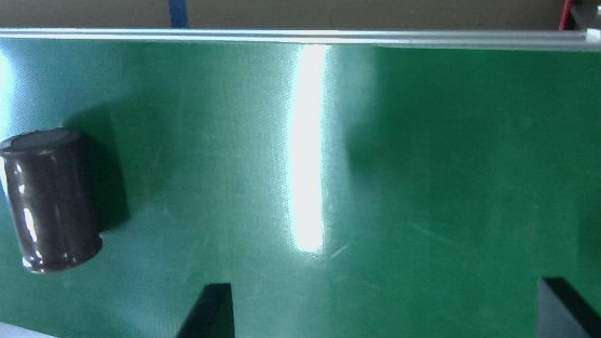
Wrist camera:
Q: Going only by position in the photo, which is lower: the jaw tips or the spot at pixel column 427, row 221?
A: the jaw tips
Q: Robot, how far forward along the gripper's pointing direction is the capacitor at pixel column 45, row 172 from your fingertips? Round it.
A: 3 centimeters
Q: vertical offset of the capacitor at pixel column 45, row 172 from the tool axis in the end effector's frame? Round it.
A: up 3 centimeters
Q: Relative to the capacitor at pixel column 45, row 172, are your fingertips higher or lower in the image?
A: lower
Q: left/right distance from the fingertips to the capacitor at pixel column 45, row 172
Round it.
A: left 13 centimeters
